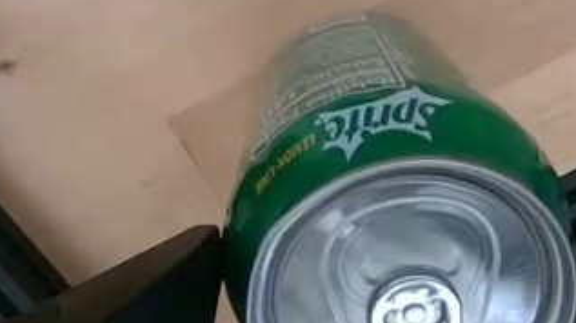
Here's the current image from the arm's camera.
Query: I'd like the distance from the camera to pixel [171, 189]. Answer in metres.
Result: 0.227 metres.
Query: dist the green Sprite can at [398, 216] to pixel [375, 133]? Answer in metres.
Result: 0.014 metres.
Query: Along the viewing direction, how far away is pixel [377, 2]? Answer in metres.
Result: 0.195 metres.
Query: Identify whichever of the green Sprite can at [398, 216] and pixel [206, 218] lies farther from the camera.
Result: Pixel [206, 218].
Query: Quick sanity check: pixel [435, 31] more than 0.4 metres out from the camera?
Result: No.
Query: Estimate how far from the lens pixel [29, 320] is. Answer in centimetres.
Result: 7.3 centimetres.
